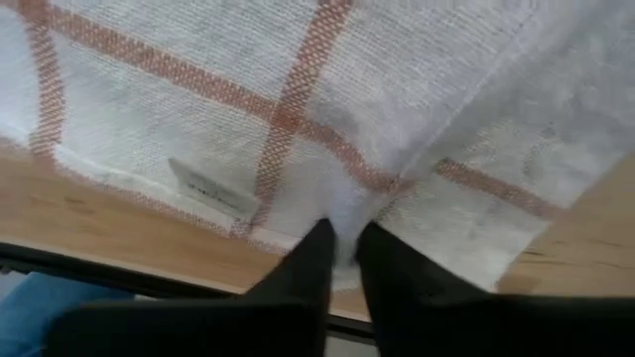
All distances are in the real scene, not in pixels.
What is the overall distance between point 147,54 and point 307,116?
0.045 meters

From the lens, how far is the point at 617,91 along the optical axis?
74 mm

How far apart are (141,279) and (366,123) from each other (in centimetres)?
12.6

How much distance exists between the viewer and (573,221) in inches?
3.83

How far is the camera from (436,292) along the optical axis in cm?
5.9

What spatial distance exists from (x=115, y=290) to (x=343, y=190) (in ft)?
0.410

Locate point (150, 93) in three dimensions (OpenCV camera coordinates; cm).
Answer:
(-4.7, -2.4, 8.9)

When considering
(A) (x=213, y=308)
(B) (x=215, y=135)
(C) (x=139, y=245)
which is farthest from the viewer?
(C) (x=139, y=245)

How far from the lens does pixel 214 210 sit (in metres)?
0.112

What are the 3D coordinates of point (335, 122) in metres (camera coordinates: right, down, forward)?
(0.005, -0.016, 0.089)

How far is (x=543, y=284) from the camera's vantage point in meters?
0.115

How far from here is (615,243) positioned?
0.329ft

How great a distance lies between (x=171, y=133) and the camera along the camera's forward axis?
96mm

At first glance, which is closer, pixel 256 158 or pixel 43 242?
pixel 256 158

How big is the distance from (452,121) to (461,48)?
18mm

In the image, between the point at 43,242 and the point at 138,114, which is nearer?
the point at 138,114

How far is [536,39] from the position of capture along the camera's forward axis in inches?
2.80

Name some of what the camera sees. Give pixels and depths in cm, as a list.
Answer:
- small sewn label [210,188]: 10.6 cm
